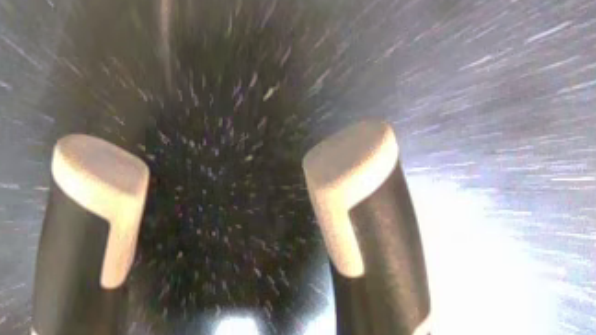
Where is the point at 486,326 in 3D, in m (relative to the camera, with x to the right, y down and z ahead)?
(0.041, 0.035, 0.137)

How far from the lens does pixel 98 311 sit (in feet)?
0.264

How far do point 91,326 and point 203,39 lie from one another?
0.203ft

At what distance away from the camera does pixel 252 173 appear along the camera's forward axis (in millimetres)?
124

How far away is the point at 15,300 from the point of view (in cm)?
12.2

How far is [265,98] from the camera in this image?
4.80 inches

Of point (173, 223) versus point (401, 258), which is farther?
point (173, 223)

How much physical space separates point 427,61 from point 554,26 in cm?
2.6

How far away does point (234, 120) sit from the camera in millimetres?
122

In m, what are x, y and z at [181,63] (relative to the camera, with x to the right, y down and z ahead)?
(-0.024, -0.021, 0.118)

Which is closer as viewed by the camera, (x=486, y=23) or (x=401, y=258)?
(x=401, y=258)

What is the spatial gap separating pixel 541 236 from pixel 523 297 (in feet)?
0.046

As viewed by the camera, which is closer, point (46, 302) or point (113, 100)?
point (46, 302)

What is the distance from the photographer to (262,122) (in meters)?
0.123

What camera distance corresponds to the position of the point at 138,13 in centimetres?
11.6

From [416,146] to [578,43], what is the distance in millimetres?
38

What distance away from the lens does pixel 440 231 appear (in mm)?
131

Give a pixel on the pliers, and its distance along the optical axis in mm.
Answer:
(91, 240), 78 mm
